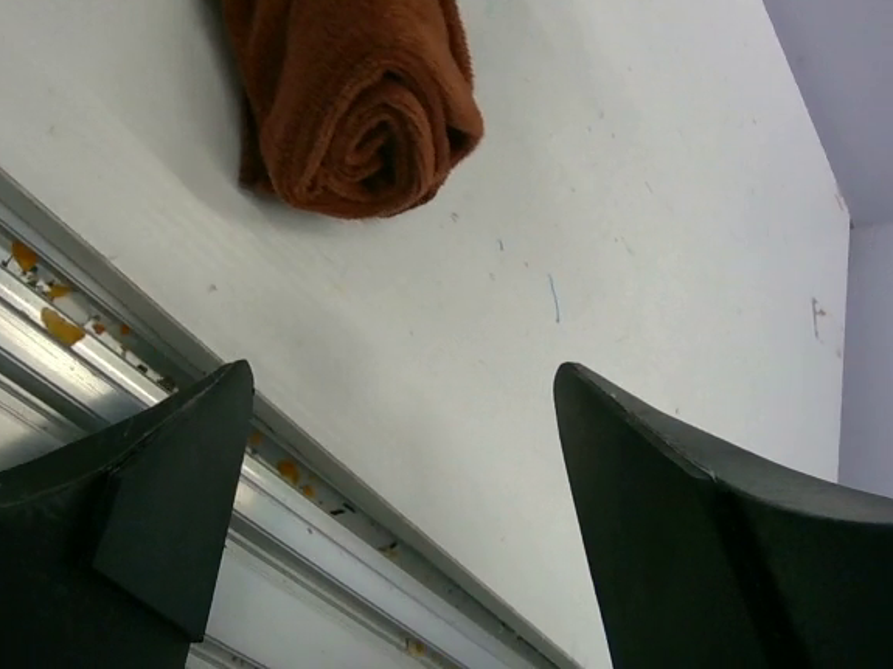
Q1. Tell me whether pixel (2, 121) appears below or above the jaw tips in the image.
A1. above

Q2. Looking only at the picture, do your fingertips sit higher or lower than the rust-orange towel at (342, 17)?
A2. lower

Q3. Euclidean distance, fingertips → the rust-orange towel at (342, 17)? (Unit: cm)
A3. 9.6 cm

